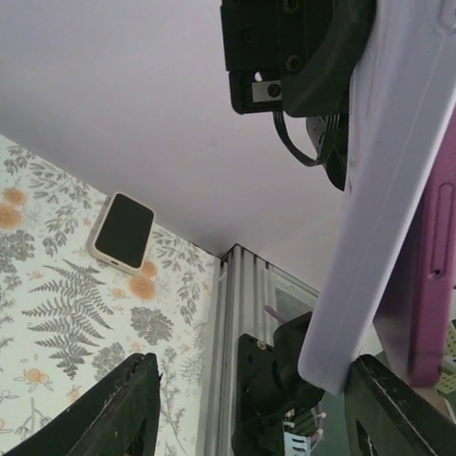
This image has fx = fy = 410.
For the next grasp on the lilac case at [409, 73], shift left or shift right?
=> right
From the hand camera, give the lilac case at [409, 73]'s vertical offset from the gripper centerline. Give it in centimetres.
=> 6.6 centimetres up
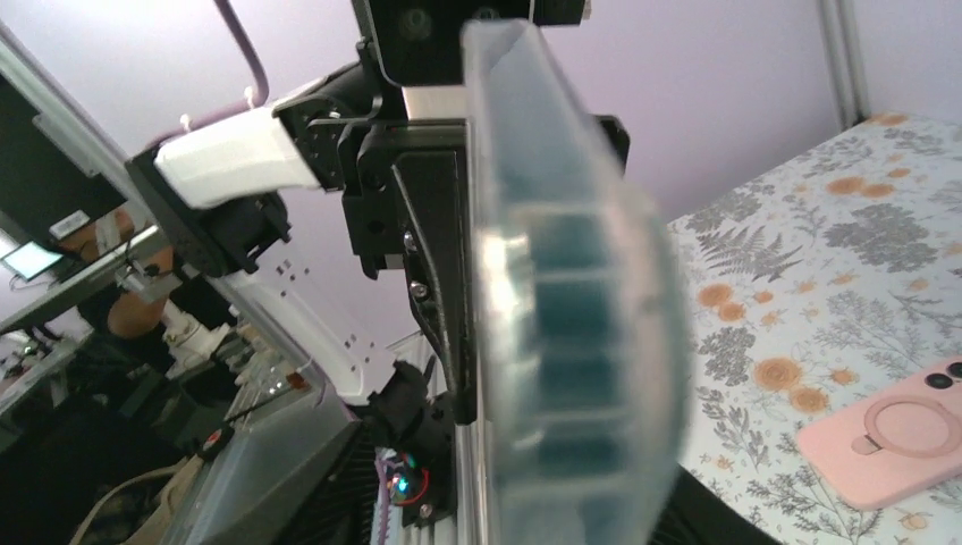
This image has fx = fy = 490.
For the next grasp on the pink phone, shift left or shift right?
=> right
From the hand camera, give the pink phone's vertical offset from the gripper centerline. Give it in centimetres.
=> 20.8 centimetres down
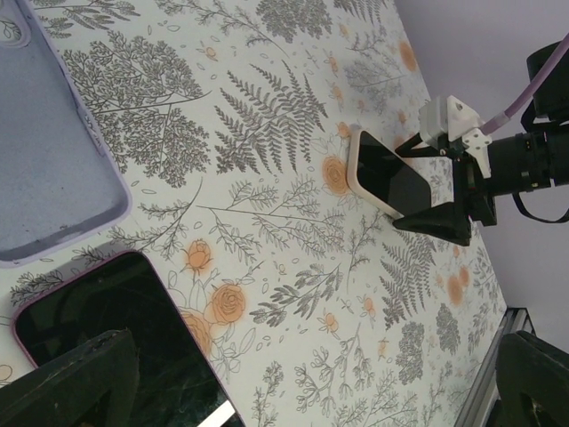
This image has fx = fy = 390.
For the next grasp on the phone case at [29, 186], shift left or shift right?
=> left
